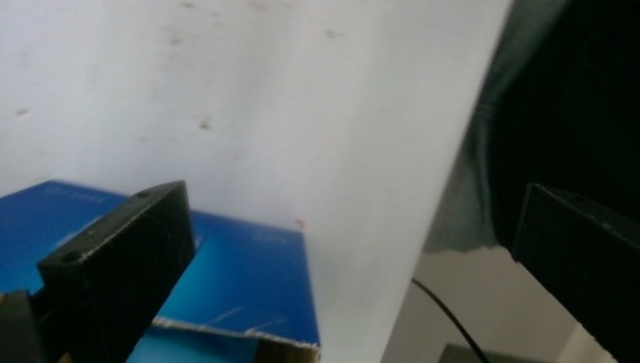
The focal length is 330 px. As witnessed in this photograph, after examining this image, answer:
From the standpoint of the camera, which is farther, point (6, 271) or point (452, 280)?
point (452, 280)

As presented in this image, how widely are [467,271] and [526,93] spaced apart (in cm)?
94.3

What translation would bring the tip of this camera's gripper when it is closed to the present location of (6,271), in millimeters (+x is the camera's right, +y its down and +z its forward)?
(-185, 43, 69)

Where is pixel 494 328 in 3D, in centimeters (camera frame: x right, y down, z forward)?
(69.0, 58.3, 129.0)

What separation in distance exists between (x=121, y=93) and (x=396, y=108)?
0.835 feet

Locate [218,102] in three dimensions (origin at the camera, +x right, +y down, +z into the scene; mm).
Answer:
(-94, -73, 302)

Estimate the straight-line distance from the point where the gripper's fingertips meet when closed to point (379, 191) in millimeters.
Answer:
241

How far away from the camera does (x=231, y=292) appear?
22.1cm

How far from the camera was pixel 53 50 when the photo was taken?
273mm

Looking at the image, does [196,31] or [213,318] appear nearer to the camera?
[213,318]

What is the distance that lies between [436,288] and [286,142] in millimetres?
1081

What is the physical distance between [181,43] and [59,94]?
0.115 metres

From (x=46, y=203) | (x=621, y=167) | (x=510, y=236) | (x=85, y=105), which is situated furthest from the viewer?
(x=510, y=236)

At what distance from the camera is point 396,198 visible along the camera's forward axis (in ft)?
1.159

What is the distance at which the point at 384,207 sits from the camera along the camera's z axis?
1.163 feet

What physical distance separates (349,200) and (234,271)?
0.484 feet

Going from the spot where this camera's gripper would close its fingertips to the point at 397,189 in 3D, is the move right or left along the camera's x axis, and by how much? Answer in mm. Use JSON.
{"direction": "right", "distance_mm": 73}

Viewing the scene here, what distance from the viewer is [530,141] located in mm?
412

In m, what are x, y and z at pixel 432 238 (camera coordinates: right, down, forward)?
(0.162, 0.081, 0.473)

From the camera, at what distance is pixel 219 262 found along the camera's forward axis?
0.251m

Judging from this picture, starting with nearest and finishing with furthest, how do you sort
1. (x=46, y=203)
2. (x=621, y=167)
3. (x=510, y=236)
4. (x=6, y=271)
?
(x=6, y=271)
(x=46, y=203)
(x=621, y=167)
(x=510, y=236)

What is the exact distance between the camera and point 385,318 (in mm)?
397

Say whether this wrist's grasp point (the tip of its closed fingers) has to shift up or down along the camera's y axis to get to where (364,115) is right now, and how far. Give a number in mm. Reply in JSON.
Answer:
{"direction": "up", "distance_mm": 73}

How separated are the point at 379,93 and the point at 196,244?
216 millimetres

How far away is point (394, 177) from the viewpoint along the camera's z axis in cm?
34.6

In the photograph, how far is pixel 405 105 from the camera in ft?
1.070

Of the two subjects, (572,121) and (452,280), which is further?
(452,280)
